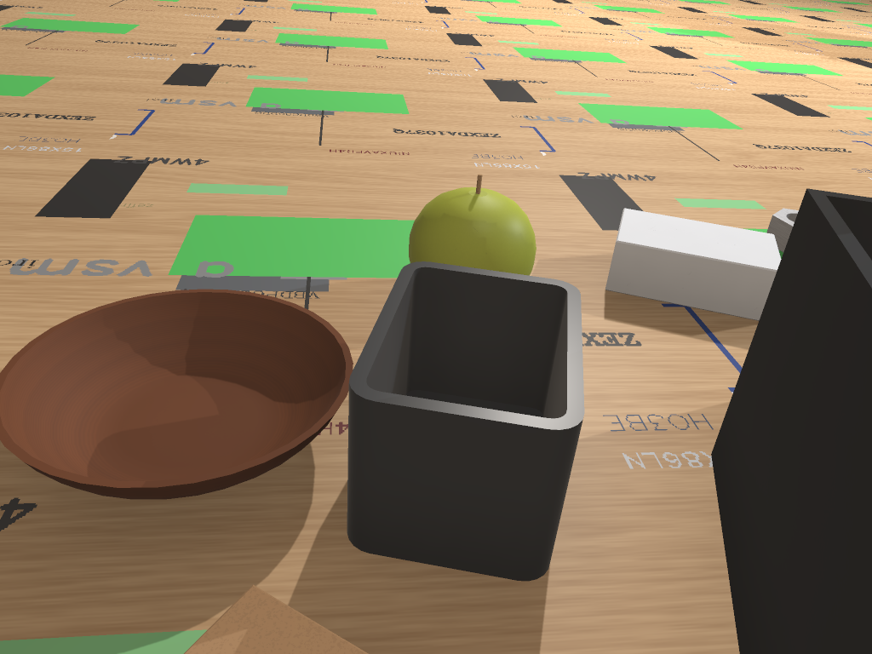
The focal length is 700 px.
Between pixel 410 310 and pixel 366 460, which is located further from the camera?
pixel 410 310

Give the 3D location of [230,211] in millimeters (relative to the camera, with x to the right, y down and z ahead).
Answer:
(-145, -81, 493)

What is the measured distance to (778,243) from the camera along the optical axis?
0.51m

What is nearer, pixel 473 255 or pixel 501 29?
pixel 473 255

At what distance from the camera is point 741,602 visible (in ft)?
0.75

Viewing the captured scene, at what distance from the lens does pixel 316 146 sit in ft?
2.09

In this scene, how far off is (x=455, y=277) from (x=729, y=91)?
883 millimetres

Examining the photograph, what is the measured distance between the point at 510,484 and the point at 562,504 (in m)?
0.02

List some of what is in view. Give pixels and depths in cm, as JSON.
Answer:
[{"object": "box", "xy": [693, 263], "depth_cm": 40.6}, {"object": "bowl", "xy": [173, 392], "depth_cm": 30.5}]

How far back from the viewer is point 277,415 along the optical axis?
29.7 cm

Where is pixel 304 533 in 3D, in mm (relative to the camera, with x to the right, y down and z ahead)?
(-47, 73, 249)

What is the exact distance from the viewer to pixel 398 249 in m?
0.46

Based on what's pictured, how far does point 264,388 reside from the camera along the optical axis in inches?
12.31

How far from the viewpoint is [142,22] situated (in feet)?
3.73

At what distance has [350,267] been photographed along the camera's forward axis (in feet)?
1.42

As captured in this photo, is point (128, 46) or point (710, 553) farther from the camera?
point (128, 46)

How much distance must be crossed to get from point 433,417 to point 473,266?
0.16 metres

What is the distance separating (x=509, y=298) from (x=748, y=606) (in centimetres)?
14.0
